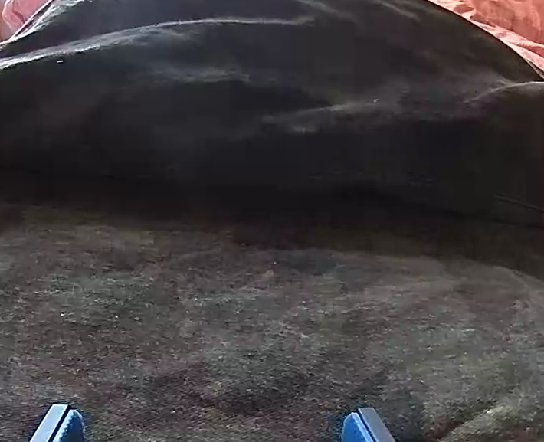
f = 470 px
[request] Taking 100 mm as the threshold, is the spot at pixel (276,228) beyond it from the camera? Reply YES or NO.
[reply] YES
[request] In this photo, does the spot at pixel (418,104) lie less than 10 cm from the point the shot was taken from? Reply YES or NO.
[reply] NO
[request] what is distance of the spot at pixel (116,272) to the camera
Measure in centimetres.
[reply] The camera is separated from the spot at pixel (116,272) by 16.3 cm.
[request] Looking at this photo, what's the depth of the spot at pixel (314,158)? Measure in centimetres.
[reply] Measured from the camera, the spot at pixel (314,158) is 20.0 cm away.
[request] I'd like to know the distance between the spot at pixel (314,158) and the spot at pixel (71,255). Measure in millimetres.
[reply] Going straight from the spot at pixel (314,158) to the spot at pixel (71,255) covers 107 mm.
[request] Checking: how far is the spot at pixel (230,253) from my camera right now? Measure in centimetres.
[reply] The z-distance from the camera to the spot at pixel (230,253) is 17.8 cm.
